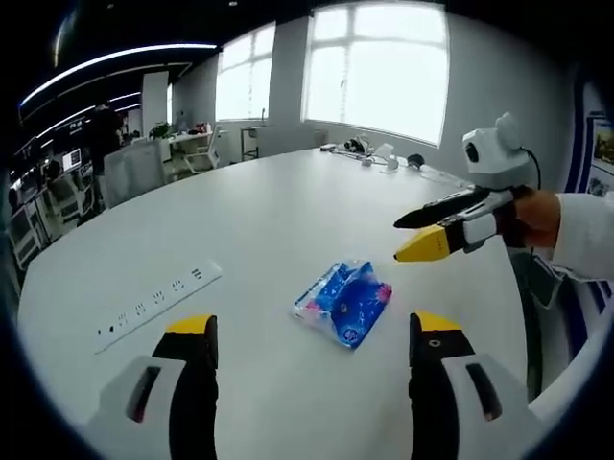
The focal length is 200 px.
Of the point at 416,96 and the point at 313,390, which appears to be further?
the point at 416,96

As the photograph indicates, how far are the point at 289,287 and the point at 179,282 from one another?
19.1 cm

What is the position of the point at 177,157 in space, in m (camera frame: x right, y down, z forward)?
(-3.505, -1.814, 4.154)

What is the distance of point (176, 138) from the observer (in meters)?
2.380

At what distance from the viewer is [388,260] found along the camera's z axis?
38.0 cm

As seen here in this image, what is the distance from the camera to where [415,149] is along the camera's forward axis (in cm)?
177.9

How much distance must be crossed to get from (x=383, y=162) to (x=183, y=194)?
1117mm

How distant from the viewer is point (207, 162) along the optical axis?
2.181 m

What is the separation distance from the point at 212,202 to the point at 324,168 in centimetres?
56.0

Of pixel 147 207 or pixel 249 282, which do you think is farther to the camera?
pixel 147 207

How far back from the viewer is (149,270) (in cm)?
28.5

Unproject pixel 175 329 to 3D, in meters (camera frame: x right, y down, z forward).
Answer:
(-0.069, 0.051, 0.074)

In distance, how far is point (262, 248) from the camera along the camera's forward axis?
38.4 centimetres

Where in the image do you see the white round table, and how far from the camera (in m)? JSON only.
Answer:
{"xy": [258, 220], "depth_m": 0.471}

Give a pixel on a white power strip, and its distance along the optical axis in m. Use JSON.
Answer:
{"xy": [158, 304], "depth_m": 0.232}

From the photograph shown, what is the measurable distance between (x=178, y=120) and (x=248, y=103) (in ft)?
11.450

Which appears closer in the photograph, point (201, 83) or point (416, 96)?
point (416, 96)

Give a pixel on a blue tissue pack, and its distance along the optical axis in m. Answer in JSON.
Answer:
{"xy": [342, 303], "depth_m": 0.262}

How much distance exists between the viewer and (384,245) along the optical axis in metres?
0.422

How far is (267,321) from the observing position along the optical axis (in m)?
0.248
